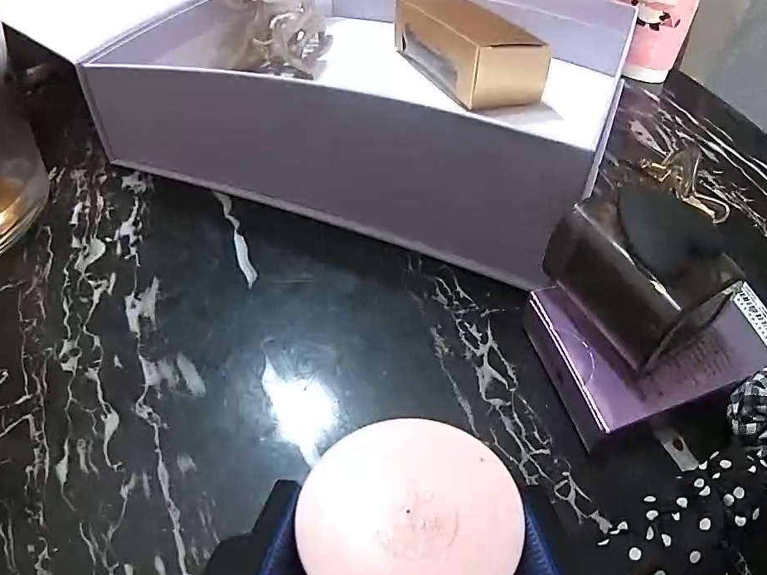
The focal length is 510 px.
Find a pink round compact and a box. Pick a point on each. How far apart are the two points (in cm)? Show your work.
Pink round compact: pixel (408, 514), depth ≈ 10.4 cm
Box: pixel (468, 50), depth ≈ 20.8 cm
Gap across the image ≈ 18.3 cm
Depth gap = 20.8 - 10.4 = 10.4 cm
Total distance = sqrt(gap across the image^2 + depth gap^2) = sqrt(18.3^2 + 10.4^2) = 21.0 cm
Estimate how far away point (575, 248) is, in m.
0.13
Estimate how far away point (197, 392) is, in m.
0.14
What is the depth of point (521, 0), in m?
0.26
